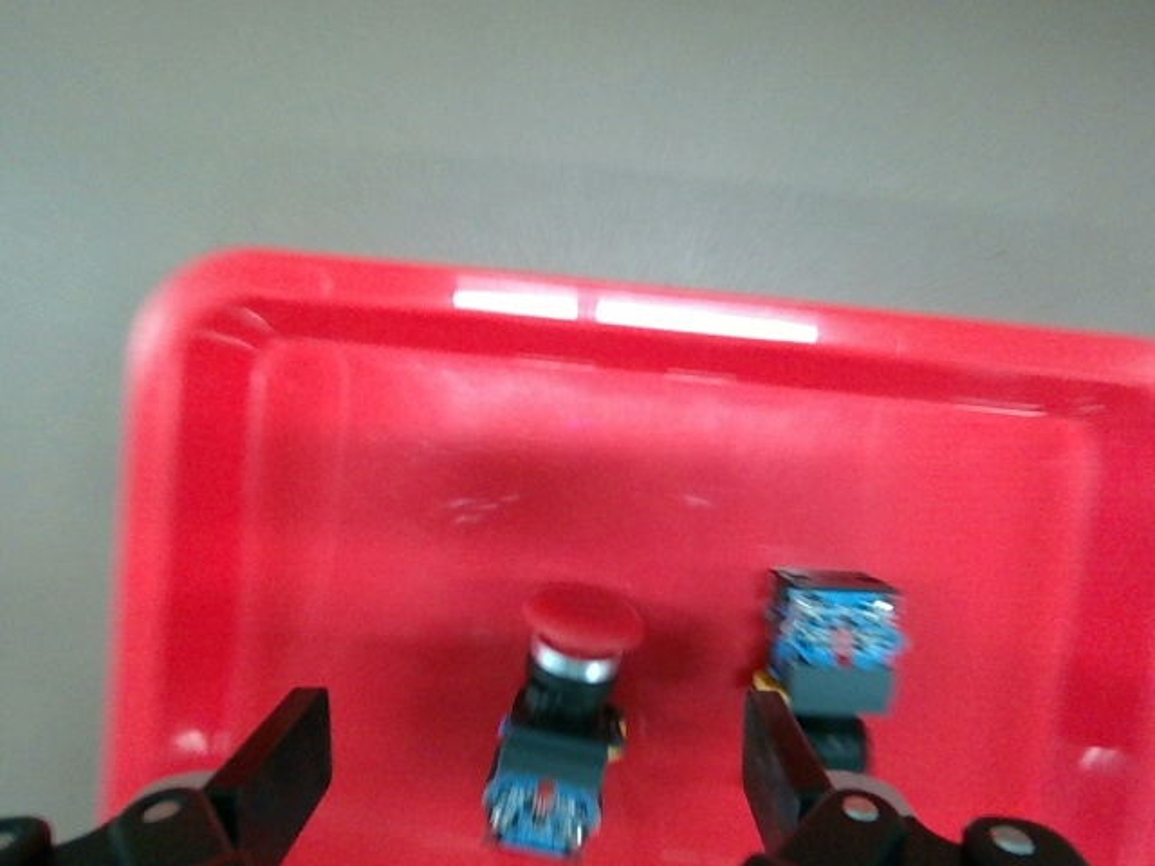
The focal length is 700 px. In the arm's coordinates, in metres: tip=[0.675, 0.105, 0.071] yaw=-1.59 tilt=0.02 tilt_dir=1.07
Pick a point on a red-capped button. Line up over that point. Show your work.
Red-capped button: at (560, 724)
Where the gripper would land: (552, 627)
Error right in the picture ≈ 0.002 m
Error up in the picture ≈ -0.028 m
Picture right, in the arm's axes = (cos(yaw), sin(yaw)) = (cos(-1.59), sin(-1.59)) = (-0.019, -1.000)
Picture up, in the arm's axes = (-sin(yaw), cos(yaw)) = (1.000, -0.019)
Move = error right × picture right + error up × picture up = 0.002 × (-0.019, -1.000) + (-0.028) × (1.000, -0.019) = (-0.028, -0.001) m
Goal = tip + move = (0.675, 0.105) + (-0.028, -0.001) = (0.647, 0.104) m
Distance to move = √((-0.028)² + (-0.001)²) = 0.028 m
Lined up already (within 0.02 m)? 0.028 ≥ 0.02, so no
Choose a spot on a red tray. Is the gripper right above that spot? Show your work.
Red tray: at (363, 507)
Where the gripper would land: (552, 627)
Error right in the picture ≈ -0.064 m
Error up in the picture ≈ 0.036 m
Picture right, in the arm's axes = (cos(yaw), sin(yaw)) = (cos(-1.59), sin(-1.59)) = (-0.019, -1.000)
Picture up, in the arm's axes = (-sin(yaw), cos(yaw)) = (1.000, -0.019)
Move = error right × picture right + error up × picture up = -0.064 × (-0.019, -1.000) + 0.036 × (1.000, -0.019) = (0.037, 0.063) m
Goal = tip + move = (0.675, 0.105) + (0.037, 0.063) = (0.712, 0.168) m
Distance to move = √(0.037² + 0.063²) = 0.073 m
Lined up (within 0.02 m)? 0.073 ≥ 0.02, so no
